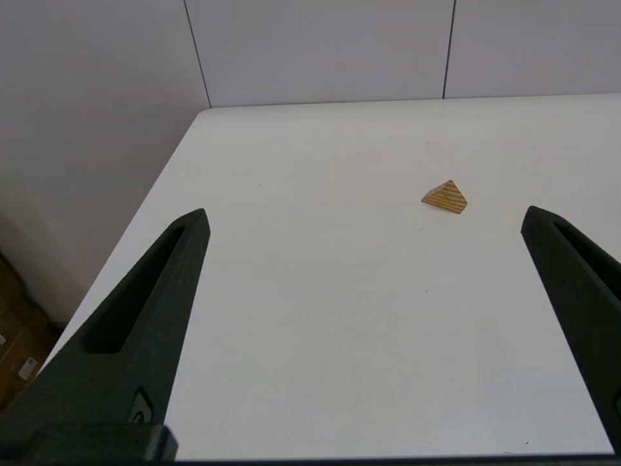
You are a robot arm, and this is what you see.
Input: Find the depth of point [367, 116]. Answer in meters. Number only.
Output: 0.670
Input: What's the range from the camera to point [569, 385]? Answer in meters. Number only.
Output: 0.293
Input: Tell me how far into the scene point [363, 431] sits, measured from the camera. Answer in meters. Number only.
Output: 0.285
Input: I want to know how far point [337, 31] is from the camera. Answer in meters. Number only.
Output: 0.646
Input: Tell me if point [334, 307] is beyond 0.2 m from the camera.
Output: Yes
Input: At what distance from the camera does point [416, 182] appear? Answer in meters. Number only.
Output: 0.513
